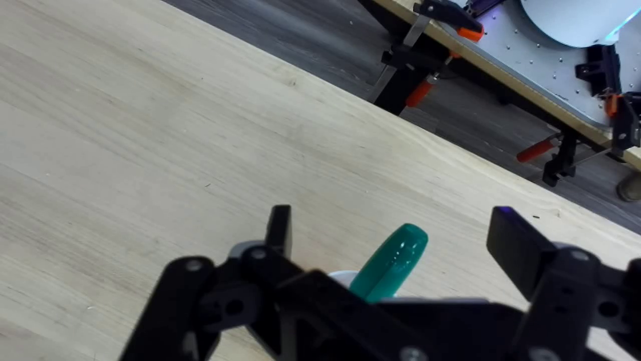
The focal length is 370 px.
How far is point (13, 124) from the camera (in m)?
0.277
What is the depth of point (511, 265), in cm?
14.0
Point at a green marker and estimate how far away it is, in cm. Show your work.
Location: (381, 276)
Opposite edges: (375, 252), (407, 275)
Apparent size = √((407 - 375)² + (275 - 252)²) = 39 px
Actual size ≈ 1.9 cm
Distance from the camera = focal length × actual size / apparent size = 370 × 1.9 / 39 = 18.0 cm
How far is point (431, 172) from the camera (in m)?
0.341
